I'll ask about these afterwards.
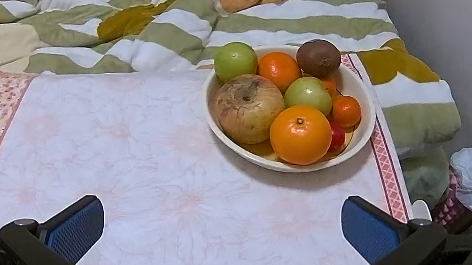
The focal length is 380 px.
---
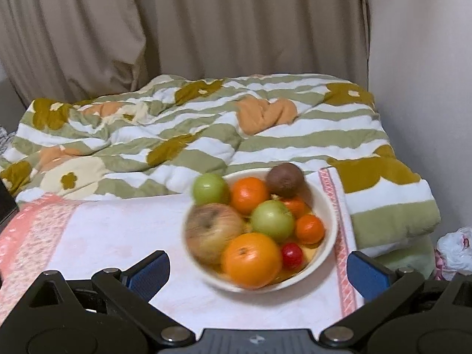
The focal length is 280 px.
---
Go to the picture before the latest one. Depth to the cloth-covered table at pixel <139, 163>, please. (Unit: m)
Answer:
It's roughly 0.399 meters from the lens.
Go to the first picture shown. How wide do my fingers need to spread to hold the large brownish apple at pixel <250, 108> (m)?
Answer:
Around 0.068 meters, I'd say.
